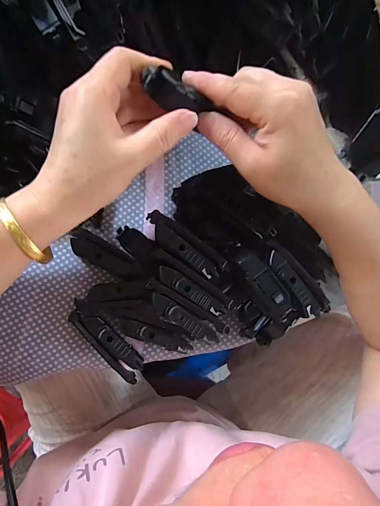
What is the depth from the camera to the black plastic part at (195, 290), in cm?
25.6
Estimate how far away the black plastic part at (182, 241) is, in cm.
25.9
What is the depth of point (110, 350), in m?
0.263
